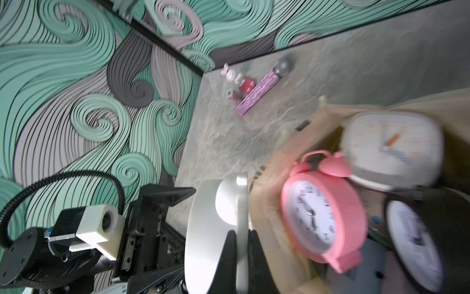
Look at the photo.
grip width for the pink clock @ (323, 211) - 106 millimetres
the white alarm clock @ (392, 143)/the glittery purple microphone closer to camera - The white alarm clock
direct distance the white alarm clock @ (392, 143)–the pink clock @ (323, 211) - 110 millimetres
distance camera to the pink clock @ (323, 211) - 207 millimetres
